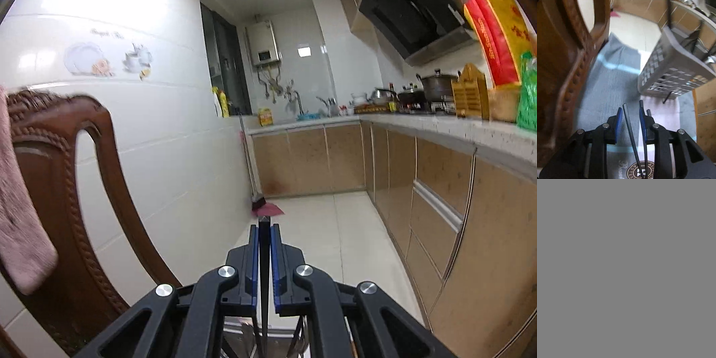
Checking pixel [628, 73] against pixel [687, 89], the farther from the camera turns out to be pixel [628, 73].
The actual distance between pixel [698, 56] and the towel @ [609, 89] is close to 221 millimeters.
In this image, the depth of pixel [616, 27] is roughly 1002 millimeters.
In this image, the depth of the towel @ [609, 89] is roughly 194 millimeters.
